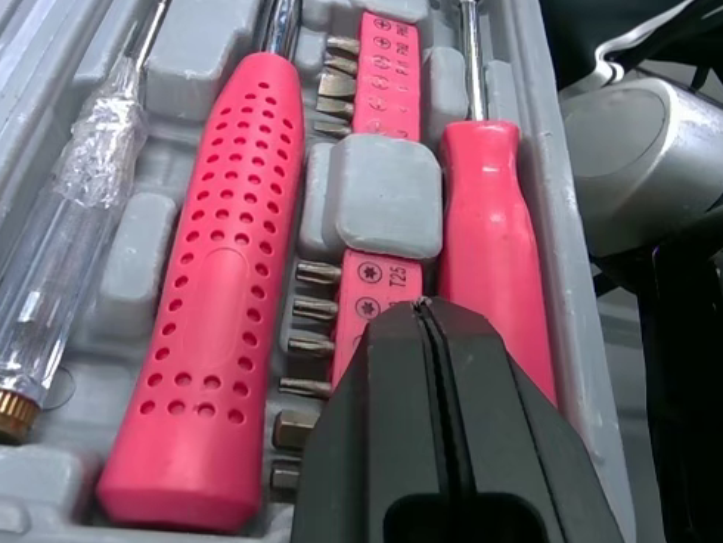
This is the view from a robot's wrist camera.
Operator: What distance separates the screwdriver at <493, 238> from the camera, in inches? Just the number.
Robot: 4.4
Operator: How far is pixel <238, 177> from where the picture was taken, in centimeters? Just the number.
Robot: 10.7
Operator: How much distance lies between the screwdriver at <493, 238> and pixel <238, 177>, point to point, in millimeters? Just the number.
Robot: 49
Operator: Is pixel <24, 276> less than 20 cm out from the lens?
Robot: Yes
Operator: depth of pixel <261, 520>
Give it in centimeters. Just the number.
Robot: 8.8
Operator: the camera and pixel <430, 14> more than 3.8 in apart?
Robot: Yes
